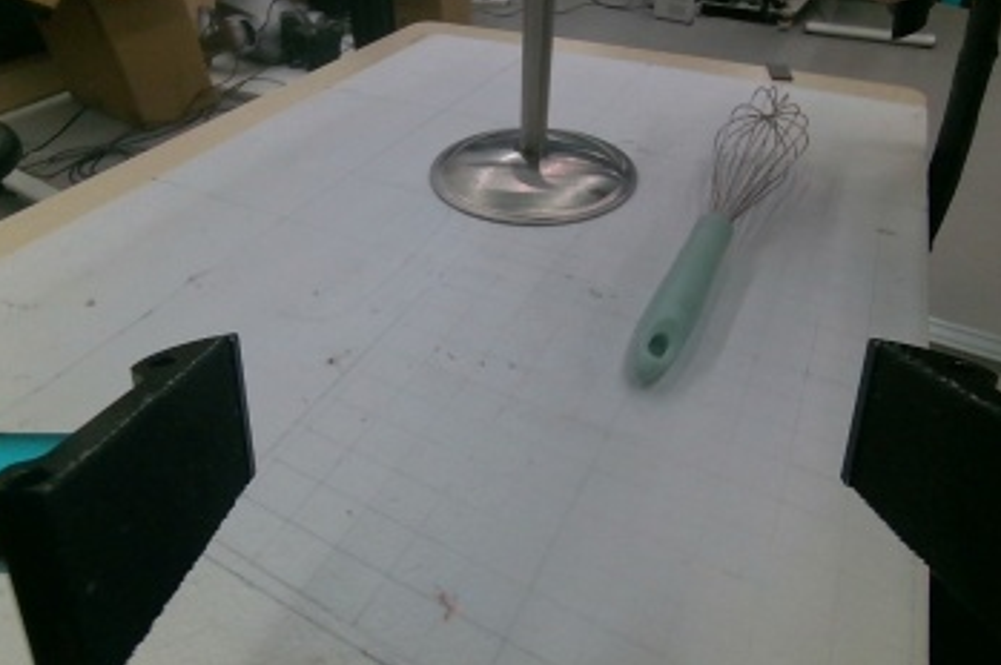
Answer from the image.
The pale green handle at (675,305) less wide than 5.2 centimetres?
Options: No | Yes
Yes
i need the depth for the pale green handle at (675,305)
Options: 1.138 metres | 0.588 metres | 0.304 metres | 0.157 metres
0.304 metres
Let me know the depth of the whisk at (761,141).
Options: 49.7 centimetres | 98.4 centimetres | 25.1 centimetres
49.7 centimetres
